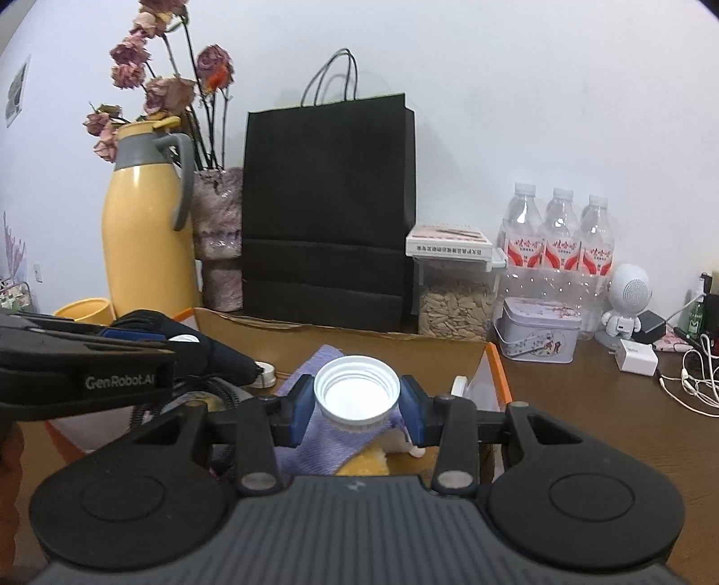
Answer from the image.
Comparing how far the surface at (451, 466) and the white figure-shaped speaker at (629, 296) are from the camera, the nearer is the surface at (451, 466).
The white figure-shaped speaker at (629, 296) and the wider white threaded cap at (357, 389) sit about 19.1 inches from each other.
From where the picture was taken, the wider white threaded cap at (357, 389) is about 5.1 inches away.
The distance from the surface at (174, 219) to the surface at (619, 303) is 25.3 inches.
